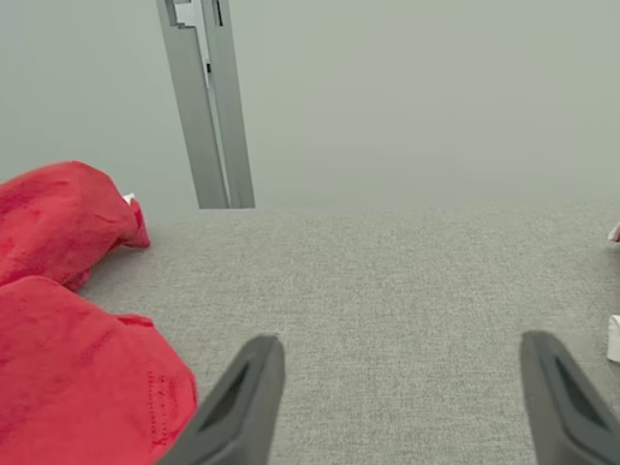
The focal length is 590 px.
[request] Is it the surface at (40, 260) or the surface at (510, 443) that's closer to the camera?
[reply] The surface at (510, 443).
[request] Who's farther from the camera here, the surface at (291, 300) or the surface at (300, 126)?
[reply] The surface at (300, 126).
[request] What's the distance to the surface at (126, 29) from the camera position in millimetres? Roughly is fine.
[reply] 747 millimeters.
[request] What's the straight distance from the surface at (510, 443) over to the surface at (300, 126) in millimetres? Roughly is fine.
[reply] 594 millimeters.
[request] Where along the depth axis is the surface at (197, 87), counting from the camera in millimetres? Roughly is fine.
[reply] 770 millimeters.
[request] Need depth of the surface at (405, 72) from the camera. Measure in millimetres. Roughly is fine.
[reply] 735 millimeters.
